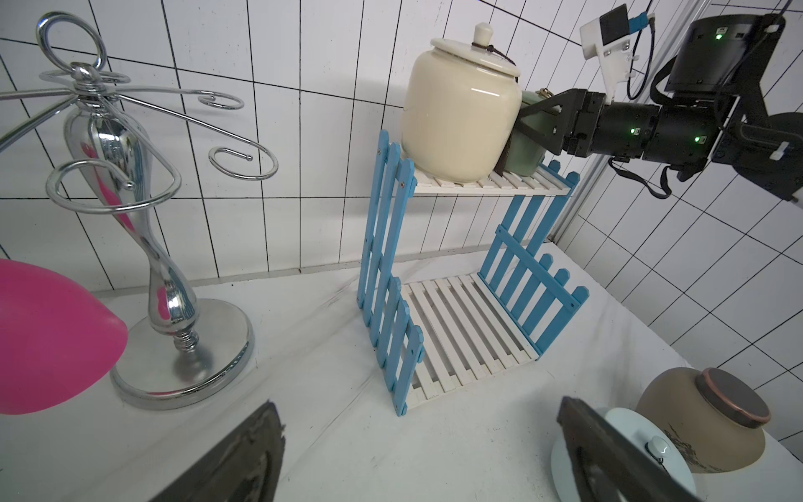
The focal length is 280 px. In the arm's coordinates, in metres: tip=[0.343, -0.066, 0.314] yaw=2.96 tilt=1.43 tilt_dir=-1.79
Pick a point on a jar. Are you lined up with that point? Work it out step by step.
Jar: pixel (464, 93)
Spot straight below the gripper: below the image
Gap right in the image ≈ 0.033 m
Gap up in the image ≈ 0.248 m
Image right, in the arm's axes = (cos(yaw), sin(yaw)) = (cos(2.96), sin(2.96)) = (-0.984, 0.181)
Image up, in the arm's axes = (-sin(yaw), cos(yaw)) = (-0.181, -0.984)
Move = gap right · image right + gap up · image up = 0.033 · (-0.984, 0.181) + 0.248 · (-0.181, -0.984) = (-0.077, -0.238) m
Goal = tip + move = (0.343, -0.066) + (-0.077, -0.238) = (0.266, -0.304) m
Distance to move = √((-0.077)² + (-0.238)²) = 0.250 m
Lined up (within 0.02 m)? 0.250 ≥ 0.02, so no
